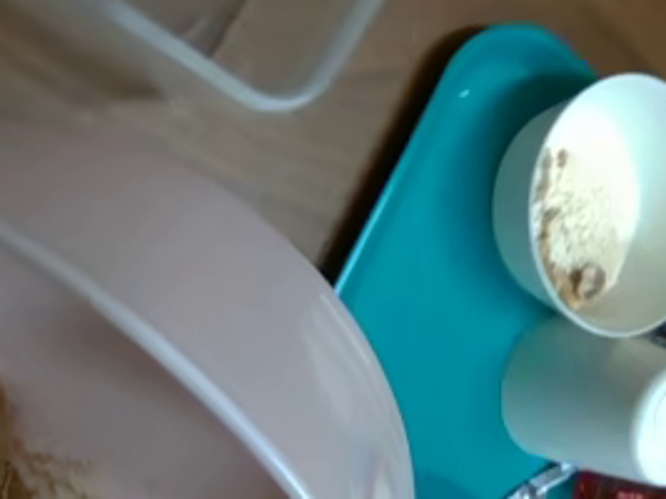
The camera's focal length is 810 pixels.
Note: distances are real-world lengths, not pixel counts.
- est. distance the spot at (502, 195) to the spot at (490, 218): 1.7 cm
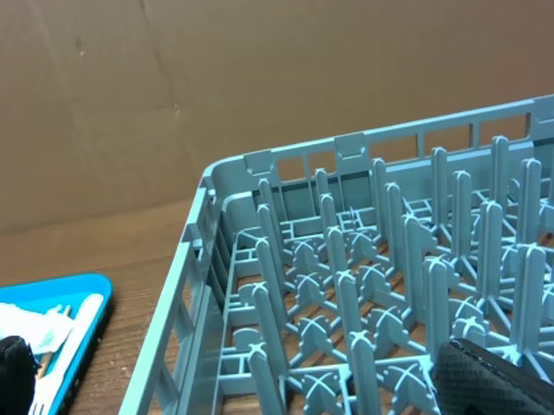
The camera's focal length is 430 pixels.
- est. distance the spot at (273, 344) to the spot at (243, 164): 21.3 cm
